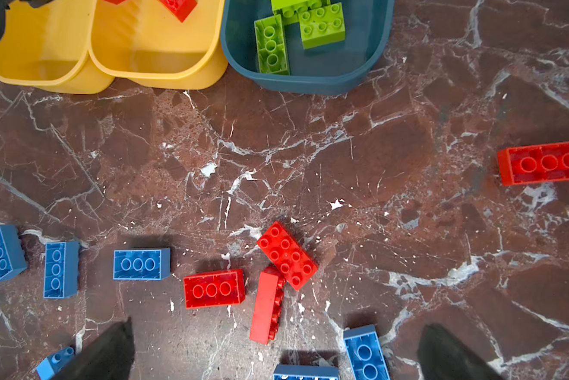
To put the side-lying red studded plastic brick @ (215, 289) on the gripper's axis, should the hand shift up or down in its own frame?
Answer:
It's down in the gripper's frame.
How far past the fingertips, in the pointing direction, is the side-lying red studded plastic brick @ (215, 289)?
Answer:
About 0.172 m along the axis.
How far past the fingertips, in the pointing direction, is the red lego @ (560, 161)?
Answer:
About 0.170 m along the axis.
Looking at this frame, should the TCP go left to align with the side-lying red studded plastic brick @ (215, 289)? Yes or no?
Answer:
yes
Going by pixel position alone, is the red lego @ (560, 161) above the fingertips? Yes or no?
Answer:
Yes.
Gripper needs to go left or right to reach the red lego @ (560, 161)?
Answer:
right
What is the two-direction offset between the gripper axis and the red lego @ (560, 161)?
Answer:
Move the gripper 0.259 m to the right and 0.023 m down.
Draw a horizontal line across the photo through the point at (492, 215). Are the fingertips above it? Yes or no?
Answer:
No.
